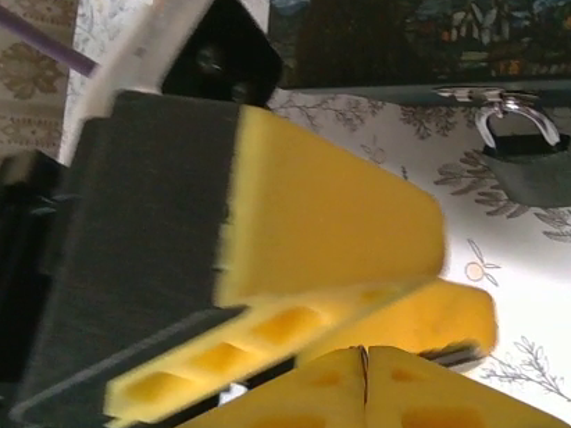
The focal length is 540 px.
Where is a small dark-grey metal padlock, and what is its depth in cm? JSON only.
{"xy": [539, 168], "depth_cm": 18.4}
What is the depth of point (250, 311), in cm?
7.4
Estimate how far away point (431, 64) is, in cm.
15.7
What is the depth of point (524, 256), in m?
0.213
